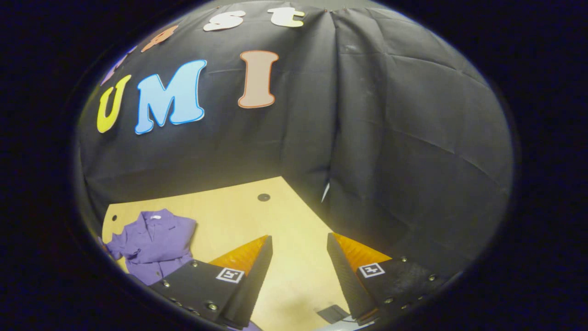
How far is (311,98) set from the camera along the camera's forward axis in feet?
2.185

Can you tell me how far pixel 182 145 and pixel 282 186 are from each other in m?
0.531

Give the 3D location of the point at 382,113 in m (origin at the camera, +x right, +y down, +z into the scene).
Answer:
(0.370, -0.263, 0.489)

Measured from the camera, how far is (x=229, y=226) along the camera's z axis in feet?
1.491

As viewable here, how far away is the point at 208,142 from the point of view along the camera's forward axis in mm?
563

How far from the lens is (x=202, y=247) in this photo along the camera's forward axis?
0.343 m

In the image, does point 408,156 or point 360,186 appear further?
point 360,186

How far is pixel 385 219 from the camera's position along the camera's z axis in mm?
550

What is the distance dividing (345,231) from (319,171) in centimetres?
44.1

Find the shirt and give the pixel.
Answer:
(154, 241)

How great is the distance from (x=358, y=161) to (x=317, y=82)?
19.79 inches

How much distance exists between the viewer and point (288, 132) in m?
0.744

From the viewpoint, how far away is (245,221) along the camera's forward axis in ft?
1.602

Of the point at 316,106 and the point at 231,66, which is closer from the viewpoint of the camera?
the point at 231,66

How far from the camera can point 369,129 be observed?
1.839 feet

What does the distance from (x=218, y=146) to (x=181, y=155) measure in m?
0.187

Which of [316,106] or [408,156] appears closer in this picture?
[408,156]

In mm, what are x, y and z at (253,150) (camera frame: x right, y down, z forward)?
(-199, -107, 707)
